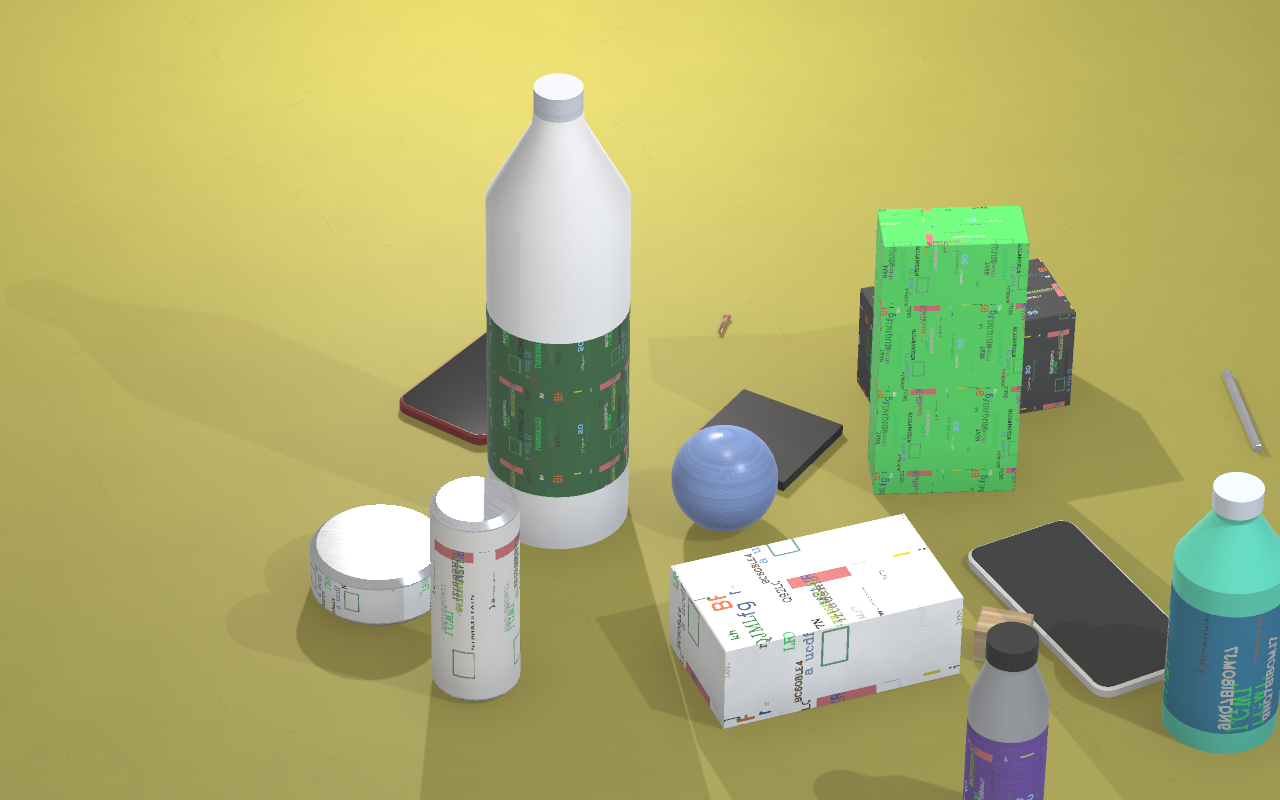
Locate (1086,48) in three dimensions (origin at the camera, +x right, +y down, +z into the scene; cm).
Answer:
(31.6, -24.9, 396.6)

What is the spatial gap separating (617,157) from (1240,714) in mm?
744

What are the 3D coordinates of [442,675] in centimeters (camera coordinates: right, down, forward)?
(-11.8, 16.5, 334.8)

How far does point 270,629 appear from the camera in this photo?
3409mm

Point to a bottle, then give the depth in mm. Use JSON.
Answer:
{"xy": [1007, 719], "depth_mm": 3182}

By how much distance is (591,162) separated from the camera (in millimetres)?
3347

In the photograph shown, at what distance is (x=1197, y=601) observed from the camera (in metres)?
3.264

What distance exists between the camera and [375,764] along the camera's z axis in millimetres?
3304

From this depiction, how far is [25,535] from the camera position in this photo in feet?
11.433

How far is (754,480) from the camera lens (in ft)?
11.339

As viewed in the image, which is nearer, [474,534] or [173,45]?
[474,534]

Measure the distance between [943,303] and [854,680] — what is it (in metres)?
0.253

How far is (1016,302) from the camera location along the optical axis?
135.77 inches

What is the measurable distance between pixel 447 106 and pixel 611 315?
0.537 meters

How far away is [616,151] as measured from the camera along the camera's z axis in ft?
12.633

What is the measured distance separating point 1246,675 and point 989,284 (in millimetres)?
312

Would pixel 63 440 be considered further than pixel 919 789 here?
Yes
